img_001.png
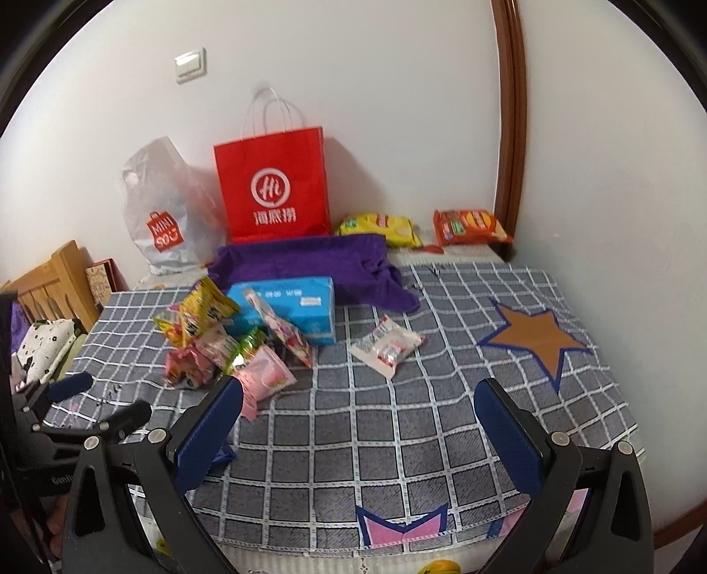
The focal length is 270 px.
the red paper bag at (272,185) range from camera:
51 cm
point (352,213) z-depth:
67 cm
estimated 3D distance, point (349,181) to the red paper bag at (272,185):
20 cm
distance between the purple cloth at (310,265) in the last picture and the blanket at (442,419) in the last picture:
38 cm
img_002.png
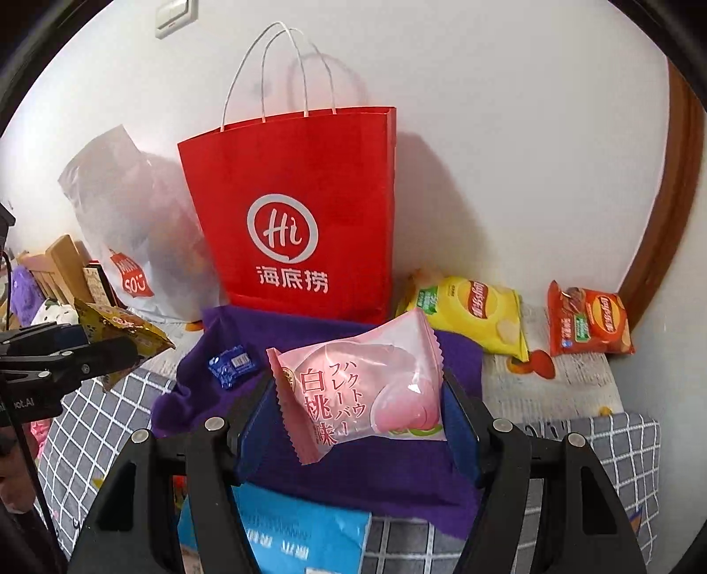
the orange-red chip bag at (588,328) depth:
31 cm
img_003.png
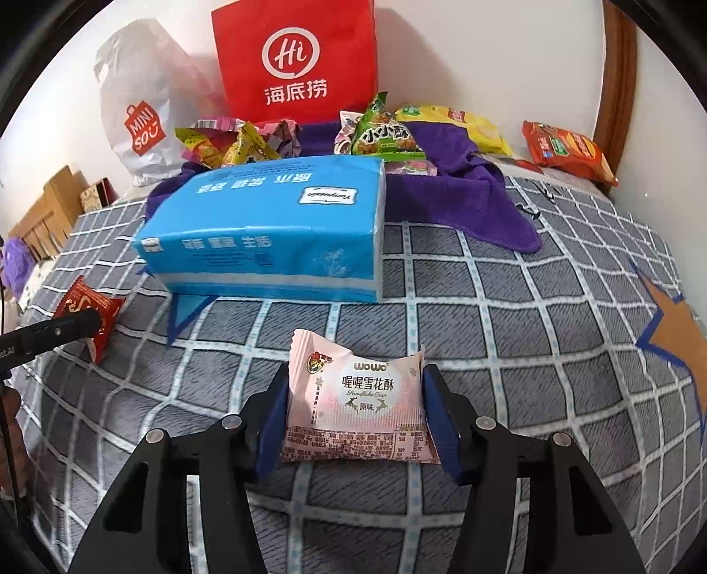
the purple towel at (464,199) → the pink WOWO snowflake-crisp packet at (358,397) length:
16 cm
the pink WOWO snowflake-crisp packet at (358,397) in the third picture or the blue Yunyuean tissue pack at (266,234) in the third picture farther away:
the blue Yunyuean tissue pack
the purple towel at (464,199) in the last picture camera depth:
18 cm
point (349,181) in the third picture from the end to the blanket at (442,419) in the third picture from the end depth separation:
38 cm
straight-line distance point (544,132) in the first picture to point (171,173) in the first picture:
83 cm
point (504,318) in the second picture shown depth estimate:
33 cm
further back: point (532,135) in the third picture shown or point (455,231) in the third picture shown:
point (532,135) in the third picture shown
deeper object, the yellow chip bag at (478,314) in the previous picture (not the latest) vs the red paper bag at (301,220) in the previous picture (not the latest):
the yellow chip bag
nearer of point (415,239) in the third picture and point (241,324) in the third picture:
point (241,324) in the third picture
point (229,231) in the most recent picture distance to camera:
12 cm
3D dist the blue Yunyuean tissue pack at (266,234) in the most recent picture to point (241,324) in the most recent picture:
6 cm
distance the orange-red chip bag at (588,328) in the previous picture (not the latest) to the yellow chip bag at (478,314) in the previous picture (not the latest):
20 cm
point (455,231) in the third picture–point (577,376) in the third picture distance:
14 cm
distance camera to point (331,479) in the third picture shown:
9 cm
